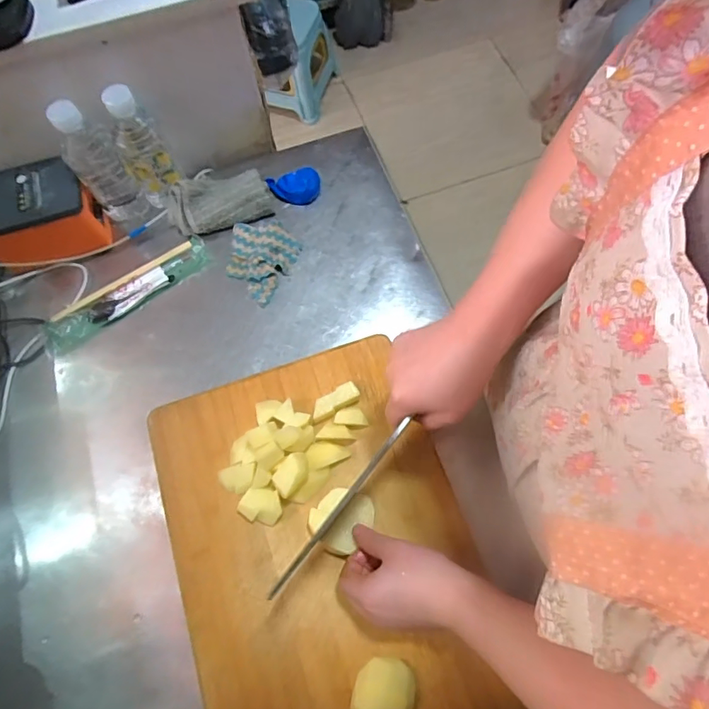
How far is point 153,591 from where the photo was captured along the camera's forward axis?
20.02 inches

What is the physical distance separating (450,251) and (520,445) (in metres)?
1.27

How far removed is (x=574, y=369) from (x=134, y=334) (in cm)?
50.3

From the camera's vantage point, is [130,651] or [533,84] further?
[533,84]

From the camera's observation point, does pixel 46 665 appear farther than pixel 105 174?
No

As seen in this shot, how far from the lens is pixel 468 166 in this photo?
1636 millimetres

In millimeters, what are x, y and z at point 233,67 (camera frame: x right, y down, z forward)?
(-146, -346, 586)

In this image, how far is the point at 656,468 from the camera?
0.20 metres

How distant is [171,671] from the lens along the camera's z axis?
49.5cm

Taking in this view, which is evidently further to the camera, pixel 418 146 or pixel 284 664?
pixel 418 146

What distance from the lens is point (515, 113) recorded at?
168.3 cm

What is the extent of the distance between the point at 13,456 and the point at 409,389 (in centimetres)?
47.4

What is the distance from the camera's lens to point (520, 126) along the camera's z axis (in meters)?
1.66

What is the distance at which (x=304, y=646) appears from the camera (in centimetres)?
47.6

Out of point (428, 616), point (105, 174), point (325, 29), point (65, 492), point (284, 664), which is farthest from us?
point (325, 29)

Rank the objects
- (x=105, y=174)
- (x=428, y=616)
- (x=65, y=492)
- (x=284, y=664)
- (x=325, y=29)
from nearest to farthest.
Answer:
(x=428, y=616)
(x=284, y=664)
(x=65, y=492)
(x=105, y=174)
(x=325, y=29)

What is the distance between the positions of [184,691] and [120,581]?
128 millimetres

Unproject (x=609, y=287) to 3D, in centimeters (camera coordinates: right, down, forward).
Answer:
(11.0, -2.9, 20.9)

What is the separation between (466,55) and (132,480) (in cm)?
188.5

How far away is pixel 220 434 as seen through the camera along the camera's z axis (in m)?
0.54

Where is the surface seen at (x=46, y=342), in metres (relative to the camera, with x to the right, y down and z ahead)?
(-0.380, -0.014, 0.599)

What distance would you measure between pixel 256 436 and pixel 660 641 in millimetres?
393

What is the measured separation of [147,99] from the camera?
593mm
